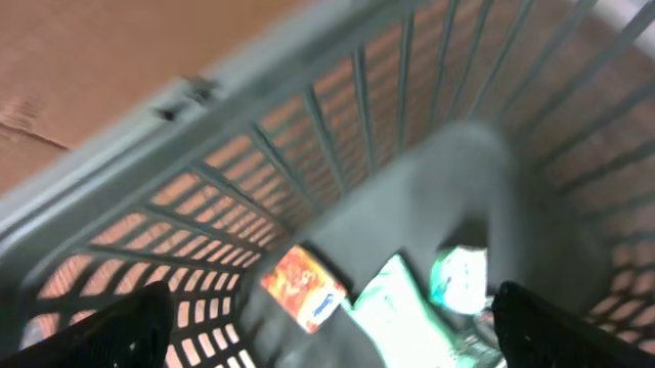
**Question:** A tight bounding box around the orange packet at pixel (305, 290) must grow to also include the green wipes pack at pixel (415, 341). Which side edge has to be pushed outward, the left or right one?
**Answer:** right

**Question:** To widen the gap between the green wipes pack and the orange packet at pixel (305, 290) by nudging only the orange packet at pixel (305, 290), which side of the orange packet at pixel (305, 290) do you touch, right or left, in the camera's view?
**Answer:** right

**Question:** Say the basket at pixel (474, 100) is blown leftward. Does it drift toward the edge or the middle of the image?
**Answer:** the middle

